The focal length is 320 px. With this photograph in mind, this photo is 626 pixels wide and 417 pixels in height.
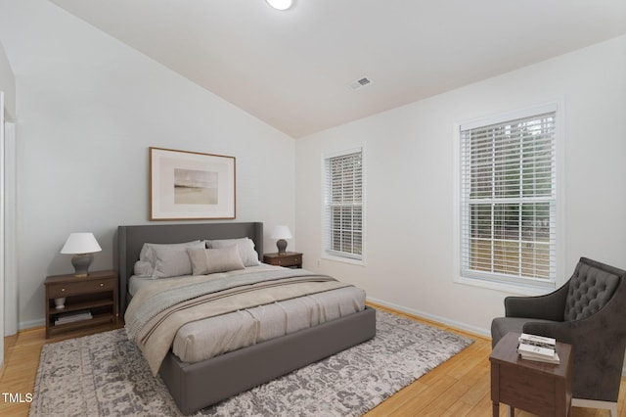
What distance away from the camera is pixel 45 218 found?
11.5 feet

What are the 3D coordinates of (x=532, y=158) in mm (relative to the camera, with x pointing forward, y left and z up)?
(2971, -2046, 469)

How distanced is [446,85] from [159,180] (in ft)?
12.1

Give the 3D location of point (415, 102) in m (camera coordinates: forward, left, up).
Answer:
(3.86, -1.24, 1.29)

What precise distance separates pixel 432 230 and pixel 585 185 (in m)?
1.43

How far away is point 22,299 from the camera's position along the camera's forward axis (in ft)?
11.2

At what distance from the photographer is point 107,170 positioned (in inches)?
153

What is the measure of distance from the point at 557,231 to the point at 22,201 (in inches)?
207

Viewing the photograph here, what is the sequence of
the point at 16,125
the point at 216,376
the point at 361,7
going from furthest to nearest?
the point at 16,125 > the point at 361,7 > the point at 216,376

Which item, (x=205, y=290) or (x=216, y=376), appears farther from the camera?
(x=205, y=290)

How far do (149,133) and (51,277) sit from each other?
78.2 inches

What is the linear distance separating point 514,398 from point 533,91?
260cm

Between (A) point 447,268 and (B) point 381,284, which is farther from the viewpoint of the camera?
(B) point 381,284

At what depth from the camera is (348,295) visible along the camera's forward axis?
3.02 m

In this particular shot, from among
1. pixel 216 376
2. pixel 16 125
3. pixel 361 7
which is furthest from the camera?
pixel 16 125

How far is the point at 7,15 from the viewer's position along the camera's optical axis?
3.32 m

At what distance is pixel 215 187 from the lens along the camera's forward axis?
15.4 feet

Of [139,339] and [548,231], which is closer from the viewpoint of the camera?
[139,339]

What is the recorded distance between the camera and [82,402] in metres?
2.10

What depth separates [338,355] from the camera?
2775 mm

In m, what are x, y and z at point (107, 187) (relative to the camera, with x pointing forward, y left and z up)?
(3.89, 2.51, 0.26)

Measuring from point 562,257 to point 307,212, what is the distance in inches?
140

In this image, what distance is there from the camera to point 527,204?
3.01 meters
